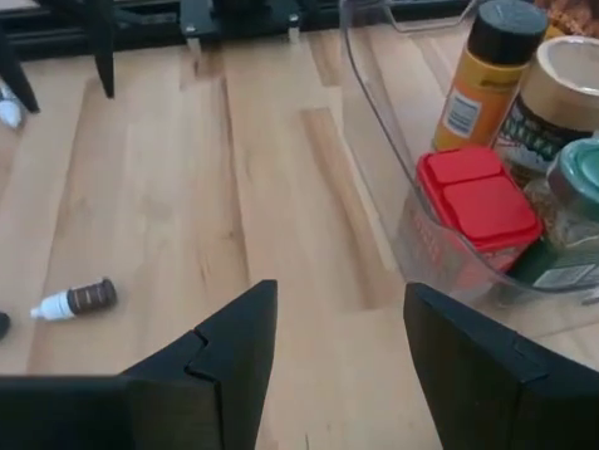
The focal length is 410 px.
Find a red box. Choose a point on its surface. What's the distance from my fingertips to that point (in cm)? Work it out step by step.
Where the fingertips would meet: at (350, 296), depth ≈ 10.9 cm
Red box: at (480, 204), depth ≈ 20.6 cm
Forward = object depth - fingertip depth = 20.6 - 10.9 = 9.7 cm
Right of the fingertips ≈ 7.5 cm
Down from the fingertips ≈ -3.0 cm
Distance = √(forward² + right² + down²) = √(9.7² + 7.5² + (-3.0)²) = 12.6 cm
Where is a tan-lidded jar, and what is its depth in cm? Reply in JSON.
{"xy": [585, 79], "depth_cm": 21.9}
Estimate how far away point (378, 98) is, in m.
0.386
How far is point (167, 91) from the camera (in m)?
0.393
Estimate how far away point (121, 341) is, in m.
0.253
